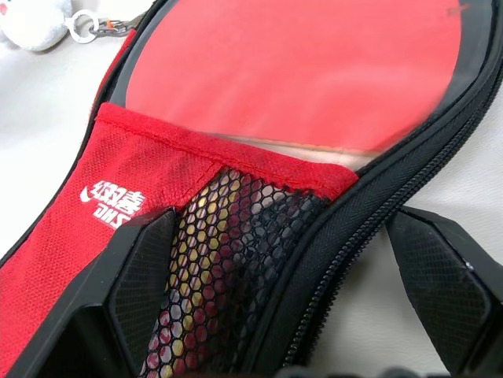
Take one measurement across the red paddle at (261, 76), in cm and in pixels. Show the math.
Physical size ≈ 13.4 cm
Edges: (131, 76), (451, 76)
Size in the image = 451 - 131 = 320 px
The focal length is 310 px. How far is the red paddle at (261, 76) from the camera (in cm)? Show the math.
Depth = focal length × physical size / size in the image = 310 × 13.4 / 320 = 13.0 cm
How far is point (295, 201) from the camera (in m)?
0.09
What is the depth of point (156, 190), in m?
0.11
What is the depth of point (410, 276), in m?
0.08
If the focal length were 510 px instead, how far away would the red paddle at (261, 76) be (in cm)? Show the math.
Depth = focal length × physical size / size in the image = 510 × 13.4 / 320 = 21.4 cm
